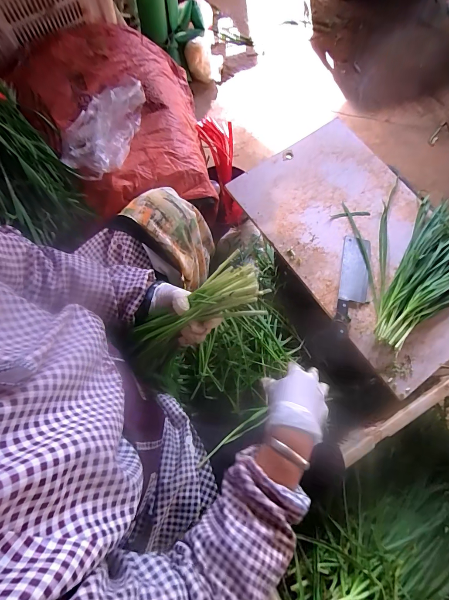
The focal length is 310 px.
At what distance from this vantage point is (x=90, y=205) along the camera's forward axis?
0.621 metres

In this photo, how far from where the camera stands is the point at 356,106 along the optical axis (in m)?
1.404

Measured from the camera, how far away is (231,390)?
70.2 centimetres

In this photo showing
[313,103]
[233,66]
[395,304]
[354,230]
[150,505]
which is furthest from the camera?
[313,103]

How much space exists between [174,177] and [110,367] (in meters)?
0.455

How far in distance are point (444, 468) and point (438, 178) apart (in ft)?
3.667

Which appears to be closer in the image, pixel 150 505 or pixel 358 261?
pixel 150 505

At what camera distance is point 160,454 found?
494mm

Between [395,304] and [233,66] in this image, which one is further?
[233,66]

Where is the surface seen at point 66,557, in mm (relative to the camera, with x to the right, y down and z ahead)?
(-99, 160, 191)

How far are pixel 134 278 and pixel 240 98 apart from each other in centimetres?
126.3

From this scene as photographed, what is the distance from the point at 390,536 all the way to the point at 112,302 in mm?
722

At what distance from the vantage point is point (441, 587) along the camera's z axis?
618mm

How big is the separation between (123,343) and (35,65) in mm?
719

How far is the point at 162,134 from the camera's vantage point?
67.7 cm

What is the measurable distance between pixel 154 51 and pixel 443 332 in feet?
3.341

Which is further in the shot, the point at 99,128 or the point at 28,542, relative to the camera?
the point at 99,128

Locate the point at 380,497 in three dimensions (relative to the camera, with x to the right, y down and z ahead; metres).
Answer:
(0.340, 0.429, 0.670)

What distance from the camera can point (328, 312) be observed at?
73.6cm

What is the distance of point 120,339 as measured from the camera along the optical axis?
49.5 centimetres

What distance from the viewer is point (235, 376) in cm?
70.4

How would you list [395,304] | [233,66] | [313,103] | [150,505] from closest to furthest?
[150,505]
[395,304]
[233,66]
[313,103]

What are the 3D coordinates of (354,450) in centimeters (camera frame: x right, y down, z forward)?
(25.5, 29.4, 60.3)
